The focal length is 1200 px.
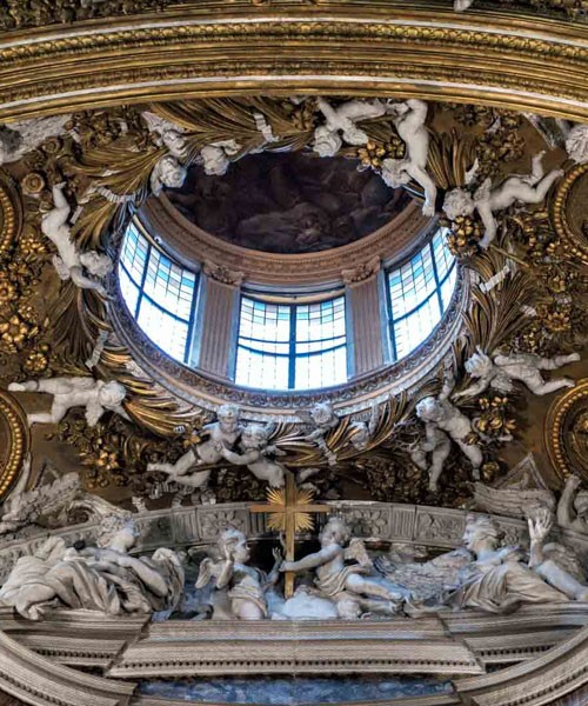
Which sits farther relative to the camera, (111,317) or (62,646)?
(111,317)

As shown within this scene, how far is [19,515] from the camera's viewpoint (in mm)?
14289

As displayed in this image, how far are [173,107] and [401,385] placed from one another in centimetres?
487

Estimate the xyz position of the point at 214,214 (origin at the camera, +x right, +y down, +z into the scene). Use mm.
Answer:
(-1271, -2213, 19281)

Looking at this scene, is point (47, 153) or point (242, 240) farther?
point (242, 240)

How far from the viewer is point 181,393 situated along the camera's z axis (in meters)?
15.2

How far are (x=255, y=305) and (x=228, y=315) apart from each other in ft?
2.56

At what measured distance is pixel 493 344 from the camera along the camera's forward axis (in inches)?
553

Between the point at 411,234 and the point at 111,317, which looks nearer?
the point at 111,317

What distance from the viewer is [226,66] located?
11891 millimetres

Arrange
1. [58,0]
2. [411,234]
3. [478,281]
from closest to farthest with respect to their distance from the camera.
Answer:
[58,0] → [478,281] → [411,234]

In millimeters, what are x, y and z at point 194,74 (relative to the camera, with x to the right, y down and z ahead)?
(-982, -2749, 11898)

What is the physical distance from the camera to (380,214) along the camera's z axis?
18906mm

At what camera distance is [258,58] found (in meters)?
11.9

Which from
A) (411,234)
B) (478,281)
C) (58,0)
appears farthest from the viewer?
(411,234)

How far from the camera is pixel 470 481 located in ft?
48.4

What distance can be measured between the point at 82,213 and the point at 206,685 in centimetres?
537

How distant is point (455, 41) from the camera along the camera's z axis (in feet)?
38.0

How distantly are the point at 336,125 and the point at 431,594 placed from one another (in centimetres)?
519

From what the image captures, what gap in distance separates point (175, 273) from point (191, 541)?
198 inches

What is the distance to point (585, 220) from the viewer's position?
13055mm

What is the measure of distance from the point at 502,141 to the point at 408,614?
5062 millimetres

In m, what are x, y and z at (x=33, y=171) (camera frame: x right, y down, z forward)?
(-2.82, -1.97, 13.04)
